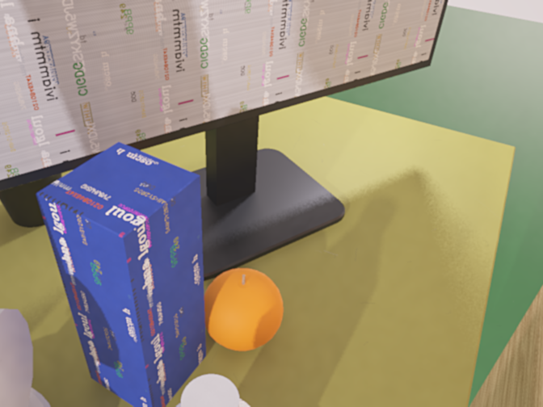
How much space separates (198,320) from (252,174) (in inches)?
9.35

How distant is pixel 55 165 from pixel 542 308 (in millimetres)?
780

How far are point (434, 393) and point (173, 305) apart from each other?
9.53 inches

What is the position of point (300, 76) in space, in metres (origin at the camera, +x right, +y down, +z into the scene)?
(0.031, -0.137, 0.541)

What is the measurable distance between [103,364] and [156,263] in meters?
0.132

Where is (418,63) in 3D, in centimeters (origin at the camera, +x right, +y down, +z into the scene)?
(18.9, -18.0, 65.0)

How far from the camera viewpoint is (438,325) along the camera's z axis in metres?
0.492

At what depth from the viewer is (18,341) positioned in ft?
1.009

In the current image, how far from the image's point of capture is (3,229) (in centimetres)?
55.5

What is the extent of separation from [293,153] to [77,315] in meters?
0.417

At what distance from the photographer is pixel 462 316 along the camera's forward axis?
1.647ft

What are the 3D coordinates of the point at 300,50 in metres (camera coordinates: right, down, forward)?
(0.030, -0.159, 0.521)

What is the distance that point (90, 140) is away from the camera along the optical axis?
0.438 meters

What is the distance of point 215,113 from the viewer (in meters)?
0.502

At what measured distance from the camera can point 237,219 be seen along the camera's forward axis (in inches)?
22.78

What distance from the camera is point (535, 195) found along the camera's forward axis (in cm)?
226.3

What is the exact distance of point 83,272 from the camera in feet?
1.052

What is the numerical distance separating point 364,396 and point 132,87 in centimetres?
33.1
